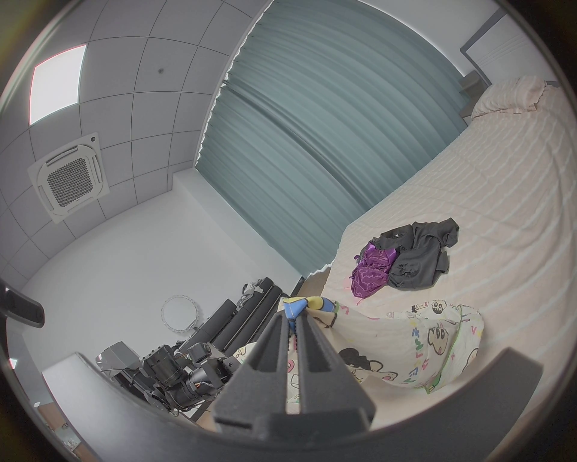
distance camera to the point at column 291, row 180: 1.87 m.
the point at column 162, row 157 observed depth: 1.80 m.
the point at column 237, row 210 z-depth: 2.57 m.
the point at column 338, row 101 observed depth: 1.21 m.
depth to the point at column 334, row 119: 1.32 m.
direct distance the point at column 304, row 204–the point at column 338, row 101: 1.23 m.
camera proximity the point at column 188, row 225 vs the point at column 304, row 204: The point at column 304, row 204.
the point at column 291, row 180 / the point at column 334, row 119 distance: 0.84 m.
